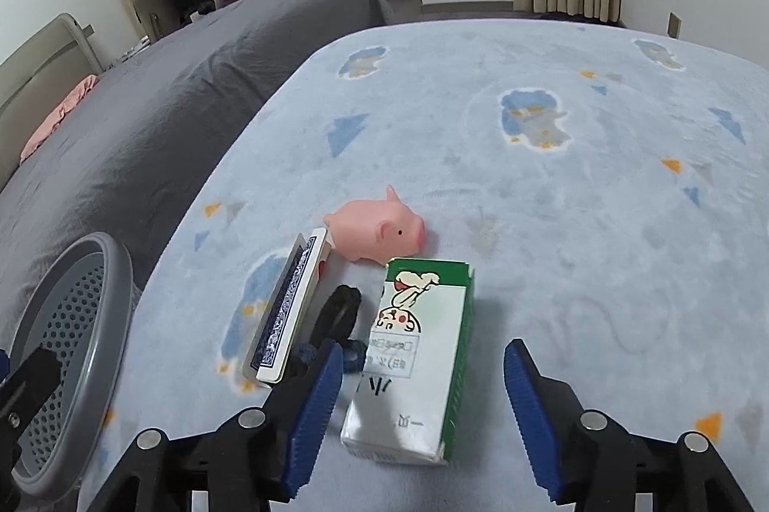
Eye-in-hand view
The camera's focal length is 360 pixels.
Q: How wide is the carton, so I know how far to open the claw in cm? No need to be exact. Return JSON.
A: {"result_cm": 4}
Q: Now determine: the blanket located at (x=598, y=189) or the carton, which is farther from the camera? Return JSON.
A: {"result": "blanket"}
Q: What is the true 3D distance from the carton located at (x=415, y=366) to the blanket in cm? No need to be exact. Return JSON.
A: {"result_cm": 15}
